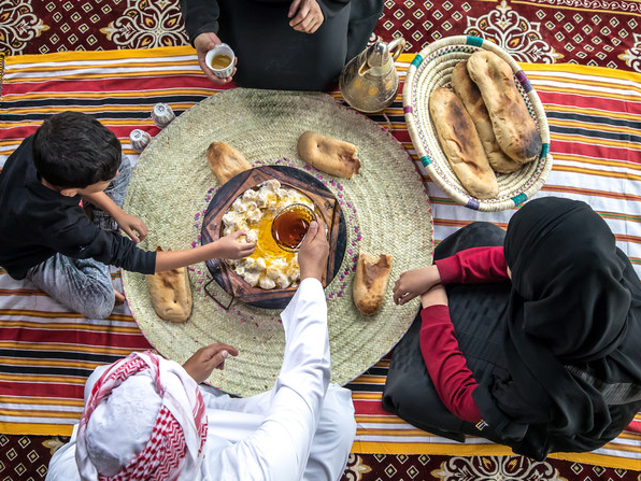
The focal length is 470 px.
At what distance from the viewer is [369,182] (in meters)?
1.76

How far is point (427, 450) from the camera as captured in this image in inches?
70.4

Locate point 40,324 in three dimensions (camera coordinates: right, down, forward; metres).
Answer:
(-1.09, 0.33, 1.79)

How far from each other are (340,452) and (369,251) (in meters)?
0.68

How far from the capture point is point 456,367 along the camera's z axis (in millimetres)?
1399

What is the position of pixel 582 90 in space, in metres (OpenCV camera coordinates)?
(1.12, -0.64, 2.03)

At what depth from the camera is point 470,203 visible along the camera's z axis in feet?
5.19

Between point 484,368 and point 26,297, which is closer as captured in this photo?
point 484,368

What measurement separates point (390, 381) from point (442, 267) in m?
0.42

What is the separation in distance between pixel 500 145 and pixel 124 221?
135cm

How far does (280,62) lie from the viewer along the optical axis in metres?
1.72

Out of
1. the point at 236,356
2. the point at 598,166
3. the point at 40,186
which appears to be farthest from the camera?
the point at 598,166

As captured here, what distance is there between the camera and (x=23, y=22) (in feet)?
6.83

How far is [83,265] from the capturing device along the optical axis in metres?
1.66

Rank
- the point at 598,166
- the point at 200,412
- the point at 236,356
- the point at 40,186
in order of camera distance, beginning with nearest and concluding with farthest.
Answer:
1. the point at 200,412
2. the point at 40,186
3. the point at 236,356
4. the point at 598,166

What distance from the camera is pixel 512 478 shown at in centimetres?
183

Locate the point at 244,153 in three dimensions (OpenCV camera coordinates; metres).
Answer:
(-0.29, -0.33, 1.76)

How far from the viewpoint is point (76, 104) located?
1.95 meters

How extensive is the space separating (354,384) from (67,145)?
1.25 metres

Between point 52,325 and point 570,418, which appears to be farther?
point 52,325

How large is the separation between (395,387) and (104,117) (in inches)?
61.7

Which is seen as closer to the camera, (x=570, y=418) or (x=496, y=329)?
(x=570, y=418)

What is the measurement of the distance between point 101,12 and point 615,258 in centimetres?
223
